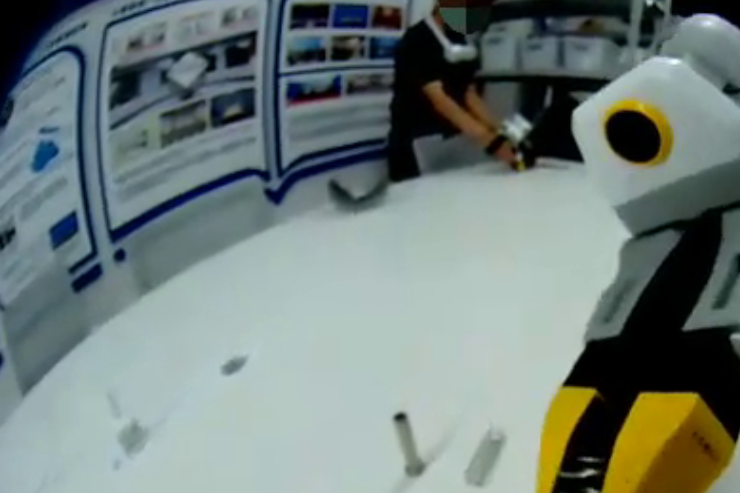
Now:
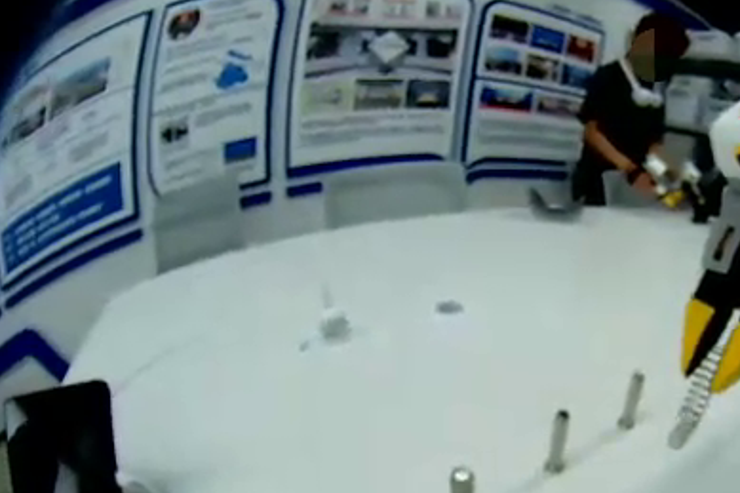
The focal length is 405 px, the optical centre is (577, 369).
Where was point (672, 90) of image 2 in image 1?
[487, 39]
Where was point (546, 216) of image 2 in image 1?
[354, 207]
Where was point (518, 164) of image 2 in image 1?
[335, 154]
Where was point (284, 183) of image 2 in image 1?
[110, 249]
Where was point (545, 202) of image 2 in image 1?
[350, 193]
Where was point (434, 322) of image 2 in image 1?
[221, 390]
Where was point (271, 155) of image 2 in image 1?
[92, 224]
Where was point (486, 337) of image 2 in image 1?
[268, 394]
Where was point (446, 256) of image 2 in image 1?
[240, 293]
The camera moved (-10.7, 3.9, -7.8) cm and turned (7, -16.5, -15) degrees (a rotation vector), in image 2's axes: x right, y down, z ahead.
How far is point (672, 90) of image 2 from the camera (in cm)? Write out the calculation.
Match in image 1: (487, 39)
Lens distortion: too large to triangulate
Estimated depth ≈ 234.6 cm
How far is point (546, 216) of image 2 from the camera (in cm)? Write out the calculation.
Match in image 1: (354, 207)
Lens distortion: too large to triangulate
Estimated depth ≈ 115.2 cm
